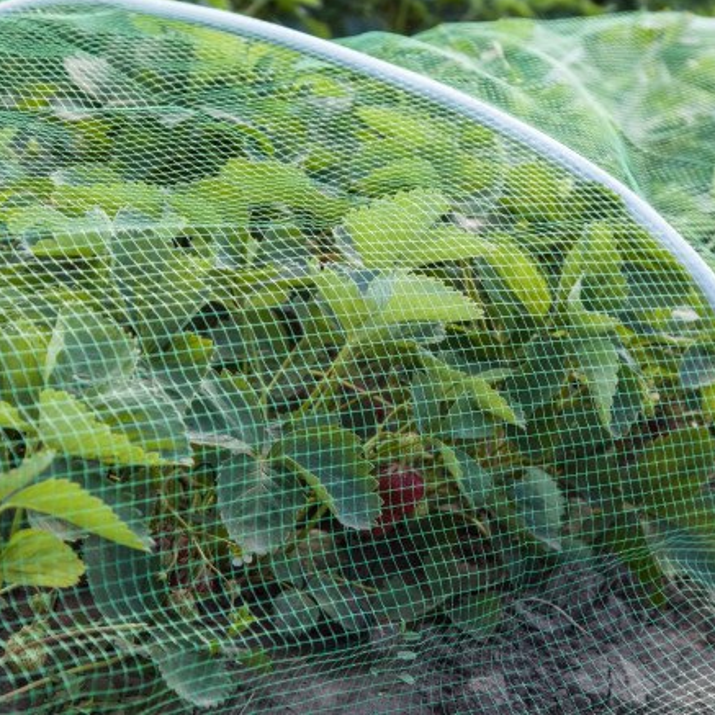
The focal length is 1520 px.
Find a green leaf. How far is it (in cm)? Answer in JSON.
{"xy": [76, 509], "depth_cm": 67.3}
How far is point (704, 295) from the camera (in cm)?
89.7
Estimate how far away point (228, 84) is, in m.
1.018
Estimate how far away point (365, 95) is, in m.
1.001
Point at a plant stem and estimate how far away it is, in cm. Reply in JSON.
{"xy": [59, 638], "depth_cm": 72.8}
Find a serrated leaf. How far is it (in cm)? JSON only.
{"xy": [409, 233], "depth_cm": 85.9}
